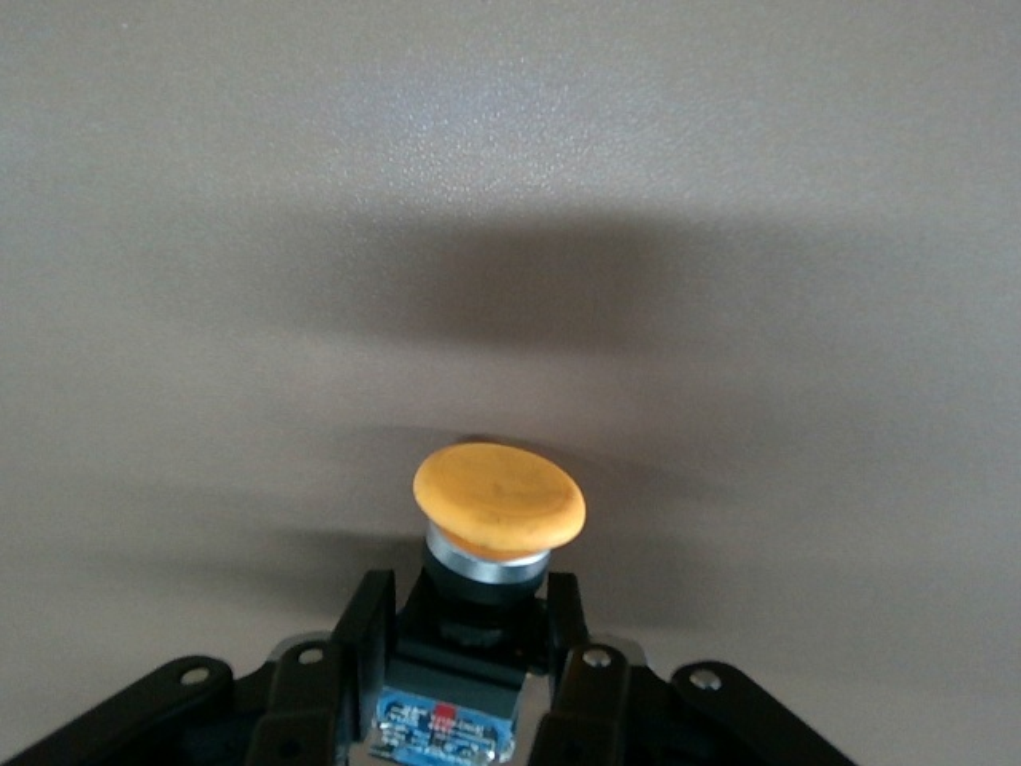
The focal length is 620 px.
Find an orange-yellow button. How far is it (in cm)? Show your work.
Location: (498, 498)
Endpoints: (415, 477), (583, 525)
Span in the image = √((583 − 415)² + (525 − 477)²) = 175 px
True span ≈ 3.8 cm
Distance from the camera = focal length × true span ÷ span in the image = 620 × 3.8 ÷ 175 = 13.5 cm
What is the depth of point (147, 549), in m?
0.176
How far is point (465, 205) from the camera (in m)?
0.146
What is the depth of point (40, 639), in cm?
18.6
